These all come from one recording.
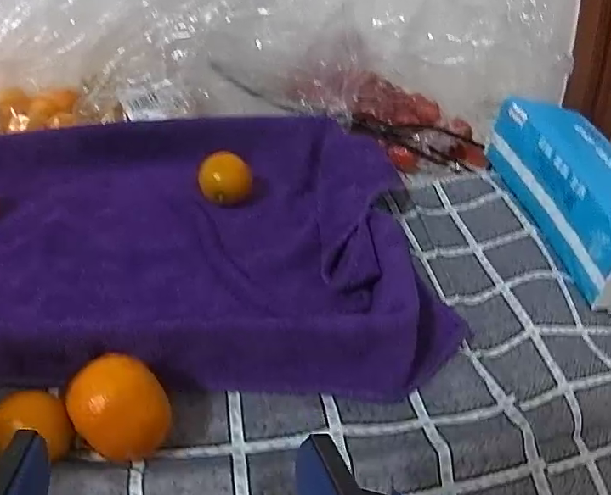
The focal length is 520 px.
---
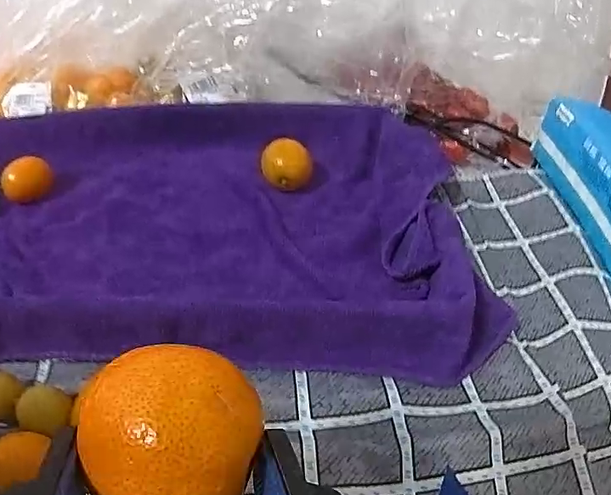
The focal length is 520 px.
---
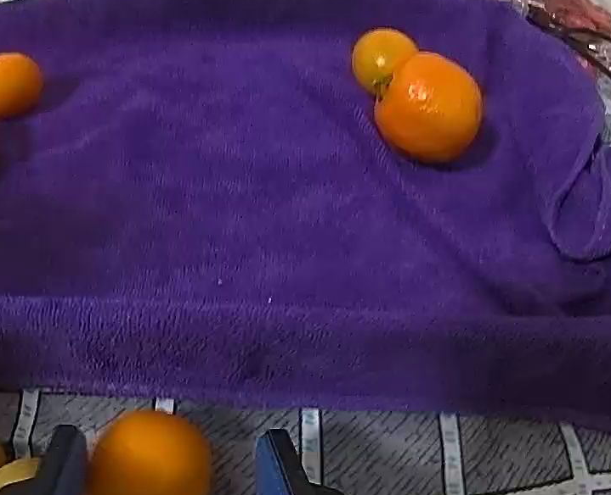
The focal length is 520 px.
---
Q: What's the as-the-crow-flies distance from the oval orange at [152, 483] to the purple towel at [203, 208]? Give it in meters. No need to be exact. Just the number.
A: 0.11
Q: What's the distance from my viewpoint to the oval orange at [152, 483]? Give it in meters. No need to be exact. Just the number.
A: 0.10
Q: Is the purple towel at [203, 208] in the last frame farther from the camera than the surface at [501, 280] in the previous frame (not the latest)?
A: No.
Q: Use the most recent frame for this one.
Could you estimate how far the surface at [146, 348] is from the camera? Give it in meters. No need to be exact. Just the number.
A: 0.12
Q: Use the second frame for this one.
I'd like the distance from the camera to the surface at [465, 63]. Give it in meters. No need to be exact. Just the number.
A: 0.46
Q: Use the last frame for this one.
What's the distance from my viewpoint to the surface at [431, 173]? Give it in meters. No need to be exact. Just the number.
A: 0.20
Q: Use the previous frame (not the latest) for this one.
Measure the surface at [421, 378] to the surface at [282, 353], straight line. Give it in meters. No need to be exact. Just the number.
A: 0.07
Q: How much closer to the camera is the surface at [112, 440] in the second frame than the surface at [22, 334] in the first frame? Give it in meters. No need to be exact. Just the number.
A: 0.11
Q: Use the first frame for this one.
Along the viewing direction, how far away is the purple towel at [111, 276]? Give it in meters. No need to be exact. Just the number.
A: 0.27
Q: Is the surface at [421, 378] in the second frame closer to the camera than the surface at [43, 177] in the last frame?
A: No.
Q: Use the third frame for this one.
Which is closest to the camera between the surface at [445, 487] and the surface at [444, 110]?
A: surface at [445, 487]
